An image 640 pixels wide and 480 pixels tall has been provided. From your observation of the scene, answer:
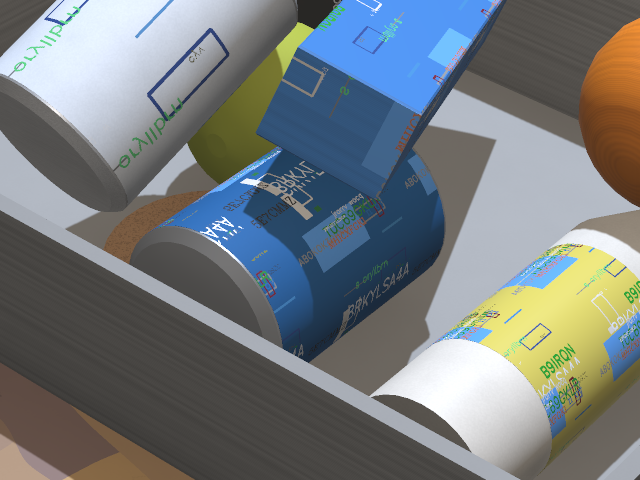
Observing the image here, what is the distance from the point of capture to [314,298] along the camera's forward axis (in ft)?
2.54

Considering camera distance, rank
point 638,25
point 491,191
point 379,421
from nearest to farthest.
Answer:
point 379,421 → point 638,25 → point 491,191

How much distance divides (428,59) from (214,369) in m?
0.14

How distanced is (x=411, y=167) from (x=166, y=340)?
0.13 metres

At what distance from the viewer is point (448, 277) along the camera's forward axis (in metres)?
0.88

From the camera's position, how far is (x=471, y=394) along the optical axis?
2.398 ft

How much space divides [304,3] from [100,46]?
0.17m

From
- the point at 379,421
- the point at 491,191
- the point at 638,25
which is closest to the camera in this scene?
the point at 379,421

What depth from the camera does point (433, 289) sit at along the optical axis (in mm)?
872

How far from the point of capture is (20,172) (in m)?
0.92

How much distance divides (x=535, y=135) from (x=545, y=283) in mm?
196

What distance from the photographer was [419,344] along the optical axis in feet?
2.77

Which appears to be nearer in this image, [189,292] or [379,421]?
[379,421]

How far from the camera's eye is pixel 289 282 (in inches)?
30.16

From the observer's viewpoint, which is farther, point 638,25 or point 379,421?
point 638,25

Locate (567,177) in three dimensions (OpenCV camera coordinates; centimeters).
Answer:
(10.9, -2.7, 94.0)

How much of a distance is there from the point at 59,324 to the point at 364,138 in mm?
134

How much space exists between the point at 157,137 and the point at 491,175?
19.3 cm

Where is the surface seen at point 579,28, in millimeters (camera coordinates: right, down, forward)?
(116, -94, 952)

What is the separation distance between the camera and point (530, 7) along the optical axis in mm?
965

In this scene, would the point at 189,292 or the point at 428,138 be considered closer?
the point at 189,292

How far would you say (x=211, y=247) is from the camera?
0.76 meters

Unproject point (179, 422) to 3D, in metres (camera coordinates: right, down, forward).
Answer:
(-0.051, 0.066, 0.769)
